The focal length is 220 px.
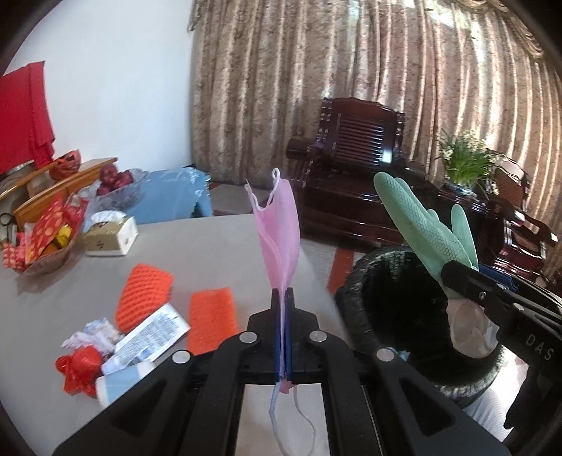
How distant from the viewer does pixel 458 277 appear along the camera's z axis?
0.105 metres

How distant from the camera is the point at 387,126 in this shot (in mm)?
1402

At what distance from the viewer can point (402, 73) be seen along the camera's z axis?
1192mm

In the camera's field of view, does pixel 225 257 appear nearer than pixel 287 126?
Yes

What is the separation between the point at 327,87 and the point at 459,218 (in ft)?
6.269

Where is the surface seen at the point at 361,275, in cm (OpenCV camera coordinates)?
(13.1, 5.9, 33.3)

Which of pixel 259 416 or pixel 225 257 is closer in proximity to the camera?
pixel 259 416

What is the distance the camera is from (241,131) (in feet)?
6.420

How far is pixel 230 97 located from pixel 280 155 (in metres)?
0.845

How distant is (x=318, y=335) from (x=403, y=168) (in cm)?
123.5

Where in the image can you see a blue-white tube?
(121, 382)

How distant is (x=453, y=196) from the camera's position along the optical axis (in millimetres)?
1069

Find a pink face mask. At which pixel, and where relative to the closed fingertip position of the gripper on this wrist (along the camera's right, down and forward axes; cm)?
(279, 231), offset (-0.1, -3.9, 0.2)

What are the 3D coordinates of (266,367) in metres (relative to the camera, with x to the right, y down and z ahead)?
(-0.005, 0.046, 0.067)

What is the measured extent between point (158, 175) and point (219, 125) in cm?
141.7

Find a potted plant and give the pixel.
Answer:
(463, 161)

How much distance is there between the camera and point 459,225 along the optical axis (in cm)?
14.2

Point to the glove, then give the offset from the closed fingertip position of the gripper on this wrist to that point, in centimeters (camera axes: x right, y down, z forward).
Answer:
[421,224], offset (10.0, -4.5, -0.1)

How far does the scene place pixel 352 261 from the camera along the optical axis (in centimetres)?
122.2

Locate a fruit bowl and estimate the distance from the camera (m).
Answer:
[119, 182], 0.522 m

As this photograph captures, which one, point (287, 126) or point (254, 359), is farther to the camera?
point (287, 126)

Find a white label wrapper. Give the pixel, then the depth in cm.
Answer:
(151, 333), 21.7 cm

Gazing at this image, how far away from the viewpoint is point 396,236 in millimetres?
1152
